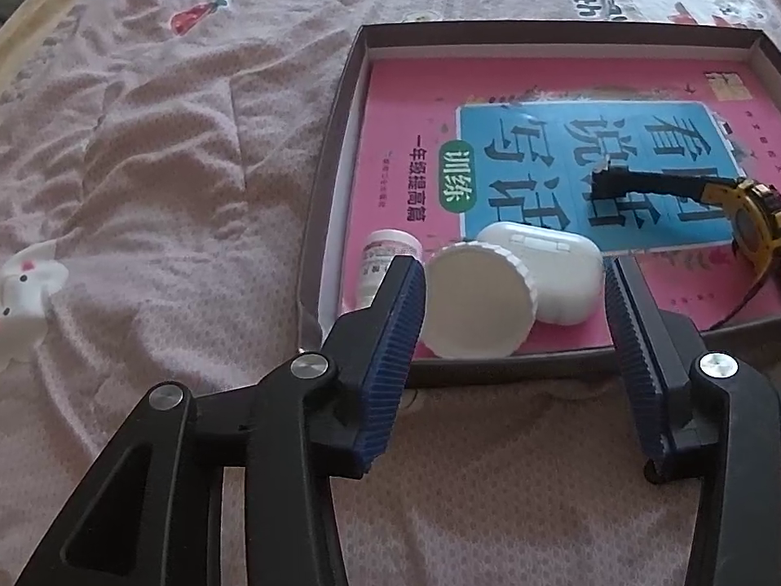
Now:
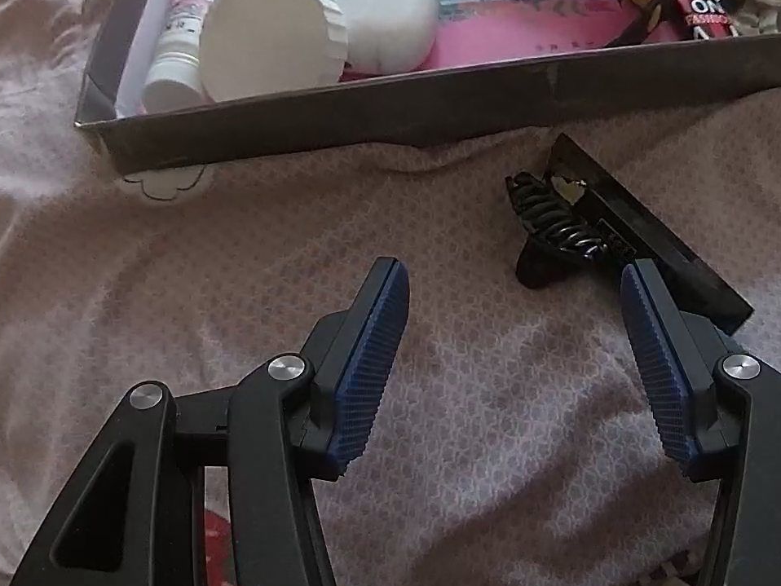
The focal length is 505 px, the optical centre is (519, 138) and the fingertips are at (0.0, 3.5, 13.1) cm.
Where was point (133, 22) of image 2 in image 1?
[323, 237]
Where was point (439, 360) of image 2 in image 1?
[591, 536]
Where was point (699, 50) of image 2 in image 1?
out of view
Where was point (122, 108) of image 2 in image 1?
[323, 322]
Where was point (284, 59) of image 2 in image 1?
[492, 323]
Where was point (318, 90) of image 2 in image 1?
[523, 359]
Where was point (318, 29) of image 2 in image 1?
[524, 306]
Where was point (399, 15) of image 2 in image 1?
[574, 280]
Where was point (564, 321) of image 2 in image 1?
[677, 510]
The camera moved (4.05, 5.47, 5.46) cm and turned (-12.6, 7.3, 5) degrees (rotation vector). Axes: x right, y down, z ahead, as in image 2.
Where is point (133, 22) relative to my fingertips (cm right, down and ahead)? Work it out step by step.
Same point in image 1: (323, 237)
Lens distortion: too large to triangulate
Depth by eye ~ 15.6 cm
Right of the camera ~ -15.6 cm
Down from the camera ~ -4.7 cm
Offset = (right, down, depth) - fingertips = (-15.6, -4.7, 15.6) - (0.0, 3.5, 13.1) = (-15.6, -8.2, 2.5) cm
Would the fingertips close on that exact spot? no
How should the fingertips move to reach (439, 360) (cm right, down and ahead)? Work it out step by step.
Same point in image 1: (591, 536)
Lens distortion: too large to triangulate
Depth by eye ~ 13.0 cm
Right of the camera ~ -2.2 cm
Down from the camera ~ 6.2 cm
Offset = (right, down, depth) - fingertips = (-2.2, 6.2, 13.0) - (0.0, 3.5, 13.1) = (-2.2, 2.7, -0.1) cm
Would the fingertips close on that exact spot? no
